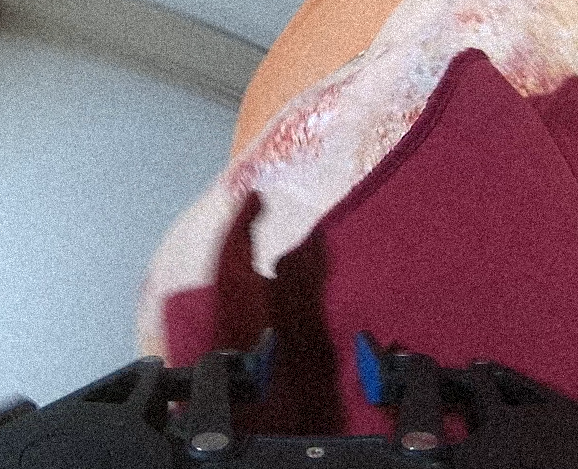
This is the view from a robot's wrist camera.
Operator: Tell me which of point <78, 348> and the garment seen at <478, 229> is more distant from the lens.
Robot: Point <78, 348>
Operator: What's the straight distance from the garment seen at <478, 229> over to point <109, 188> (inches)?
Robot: Approximately 75.1 inches
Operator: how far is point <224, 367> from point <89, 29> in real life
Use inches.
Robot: Approximately 106.6 inches
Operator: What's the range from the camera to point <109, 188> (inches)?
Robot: Approximately 67.7 inches
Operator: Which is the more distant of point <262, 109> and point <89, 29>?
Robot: Point <89, 29>
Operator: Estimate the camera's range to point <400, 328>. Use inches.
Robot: Approximately 6.6 inches
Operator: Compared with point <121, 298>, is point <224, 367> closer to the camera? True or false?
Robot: True
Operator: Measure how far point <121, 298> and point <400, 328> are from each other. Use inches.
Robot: Approximately 62.5 inches
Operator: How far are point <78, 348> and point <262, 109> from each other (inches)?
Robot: Approximately 47.5 inches
